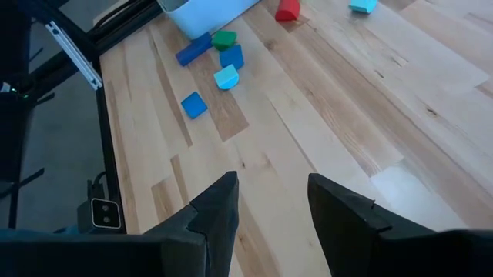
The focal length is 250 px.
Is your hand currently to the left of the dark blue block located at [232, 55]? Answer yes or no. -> no
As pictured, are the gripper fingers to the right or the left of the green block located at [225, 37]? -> right
